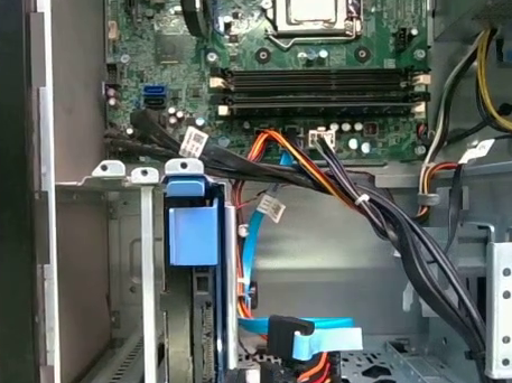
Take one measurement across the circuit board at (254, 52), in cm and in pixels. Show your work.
True size ≈ 24.2 cm
Edges: (108, 52), (427, 52)
Size in the image = 427 - 108 = 319 px
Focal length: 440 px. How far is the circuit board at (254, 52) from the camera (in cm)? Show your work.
Depth = focal length · true size / size in the image = 440 · 24.2 / 319 = 33.4 cm
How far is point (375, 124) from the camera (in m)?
0.330
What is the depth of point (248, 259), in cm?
29.5
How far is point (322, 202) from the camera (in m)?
0.357
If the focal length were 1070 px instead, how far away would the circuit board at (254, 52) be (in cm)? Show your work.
Depth = focal length · true size / size in the image = 1070 · 24.2 / 319 = 81.2 cm
